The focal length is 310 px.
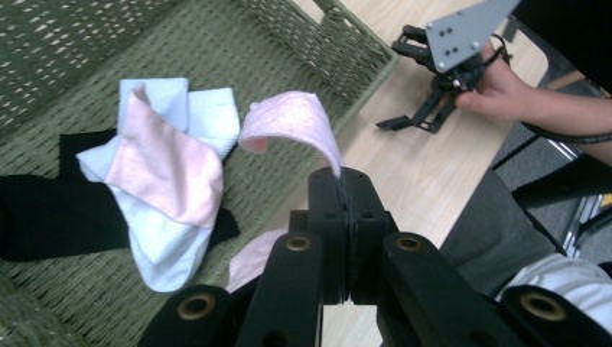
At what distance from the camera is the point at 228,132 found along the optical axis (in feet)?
1.142

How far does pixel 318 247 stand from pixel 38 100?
37.7 centimetres

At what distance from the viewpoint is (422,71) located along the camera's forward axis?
44.6 centimetres

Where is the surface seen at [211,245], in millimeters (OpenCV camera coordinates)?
(-97, 73, 321)

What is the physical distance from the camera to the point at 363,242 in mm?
81

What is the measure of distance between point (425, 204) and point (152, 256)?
0.319 metres

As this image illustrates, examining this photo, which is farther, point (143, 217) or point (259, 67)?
point (259, 67)

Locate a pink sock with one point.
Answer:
(292, 125)

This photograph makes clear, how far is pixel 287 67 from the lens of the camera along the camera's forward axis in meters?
0.393

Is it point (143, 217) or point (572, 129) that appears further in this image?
point (572, 129)

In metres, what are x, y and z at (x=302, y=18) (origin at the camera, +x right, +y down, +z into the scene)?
(-0.004, -0.170, 0.341)

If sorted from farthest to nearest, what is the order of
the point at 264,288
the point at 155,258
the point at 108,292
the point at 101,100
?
the point at 101,100
the point at 108,292
the point at 155,258
the point at 264,288

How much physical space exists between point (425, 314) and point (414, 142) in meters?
0.394

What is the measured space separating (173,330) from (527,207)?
0.783 m

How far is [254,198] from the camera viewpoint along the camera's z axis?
351mm

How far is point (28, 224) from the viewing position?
285 millimetres

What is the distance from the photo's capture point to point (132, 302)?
0.994 ft

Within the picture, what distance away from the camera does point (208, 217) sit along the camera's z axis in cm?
30.0
